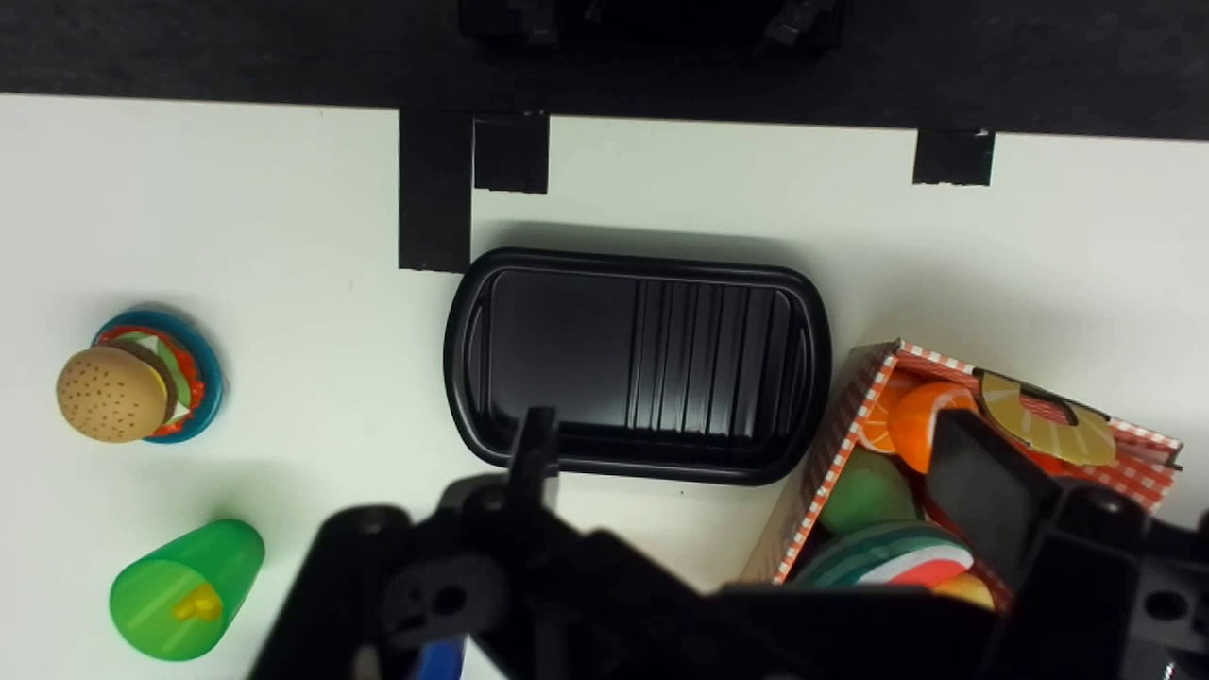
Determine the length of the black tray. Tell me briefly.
Best guess, 26 cm.
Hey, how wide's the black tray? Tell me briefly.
roughly 15 cm
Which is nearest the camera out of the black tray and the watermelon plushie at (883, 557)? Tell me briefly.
Closer: the watermelon plushie
